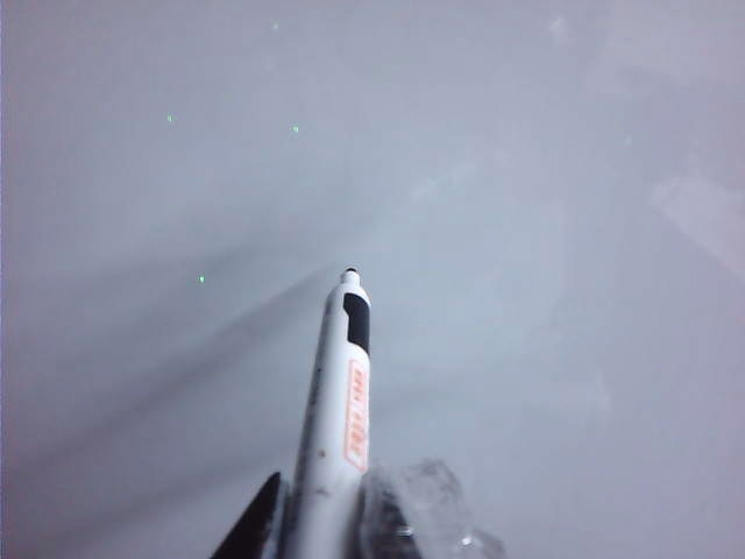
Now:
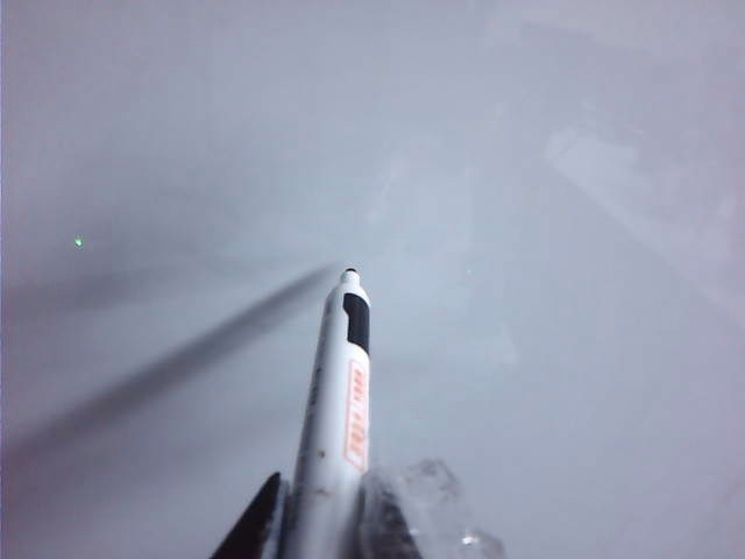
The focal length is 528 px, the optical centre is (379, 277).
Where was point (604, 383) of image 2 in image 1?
[692, 441]
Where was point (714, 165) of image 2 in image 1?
out of view
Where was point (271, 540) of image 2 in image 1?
on the gripper
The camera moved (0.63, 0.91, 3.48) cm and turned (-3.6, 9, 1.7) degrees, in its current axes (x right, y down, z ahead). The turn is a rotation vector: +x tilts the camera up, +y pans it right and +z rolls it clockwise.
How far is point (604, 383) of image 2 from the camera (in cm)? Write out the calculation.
Same point in image 1: (692, 441)
Lens distortion: small
With the camera's turn undone = (692, 441) rotated by (3.6, -9, -1.7) degrees = (588, 387)
Parallax in x = 588 - 604 = -16 px
Pixels from centre = 588 - 379 = 209 px
Depth = (focal length · move right - pixels from centre · move ahead) / parallax = (528 · 0.63 - 209 · 3.48) / (-16) = (332.64 - 727.32) / (-16) = -394.68 / (-16) = 24.7 cm
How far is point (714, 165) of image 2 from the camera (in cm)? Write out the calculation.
Same point in image 1: out of view, so can't triangulate
Depth by eye ≈ 19.3 cm
